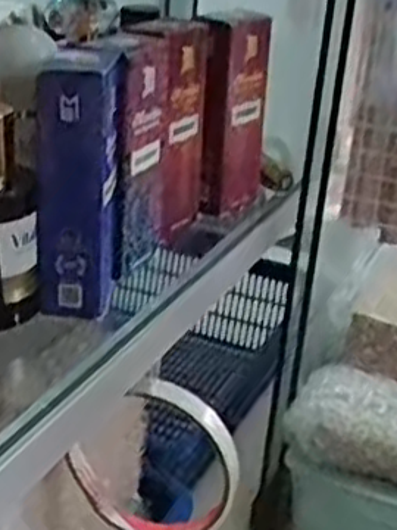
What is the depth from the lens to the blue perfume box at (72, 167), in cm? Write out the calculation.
Opposite edges: (78, 48), (72, 317)
True span across the view ≈ 11.4 cm
Span in pixels = √((78 - 72)² + (317 - 48)²) = 269 px
Focal length ≈ 920 px
Distance from the camera = focal length · true span / span in pixels = 920 · 11.4 / 269 = 39.0 cm
